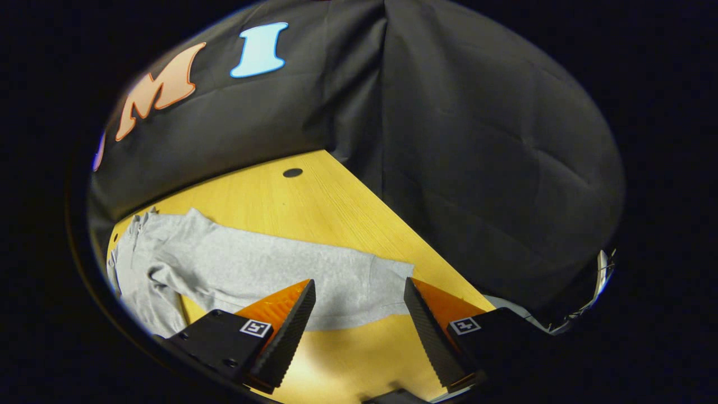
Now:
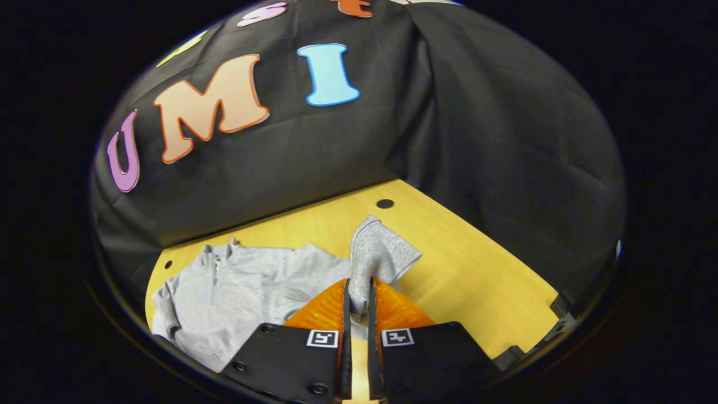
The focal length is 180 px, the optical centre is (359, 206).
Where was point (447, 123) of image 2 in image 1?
[388, 93]
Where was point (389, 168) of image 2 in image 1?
[308, 136]
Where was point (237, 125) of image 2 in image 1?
[167, 101]
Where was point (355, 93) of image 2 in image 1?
[280, 63]
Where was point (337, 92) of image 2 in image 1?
[262, 64]
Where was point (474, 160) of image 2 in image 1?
[414, 133]
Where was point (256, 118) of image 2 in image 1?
[183, 94]
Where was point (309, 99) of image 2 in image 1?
[233, 71]
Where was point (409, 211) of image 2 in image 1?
[314, 181]
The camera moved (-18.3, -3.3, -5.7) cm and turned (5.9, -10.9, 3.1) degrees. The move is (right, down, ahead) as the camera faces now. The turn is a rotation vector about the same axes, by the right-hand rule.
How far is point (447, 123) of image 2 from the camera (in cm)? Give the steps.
In image 1: (388, 93)
Lens distortion: too large to triangulate
Depth by eye: about 62.6 cm
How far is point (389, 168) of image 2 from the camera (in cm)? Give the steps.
In image 1: (308, 136)
Lens distortion: too large to triangulate
Depth by eye: about 64.7 cm
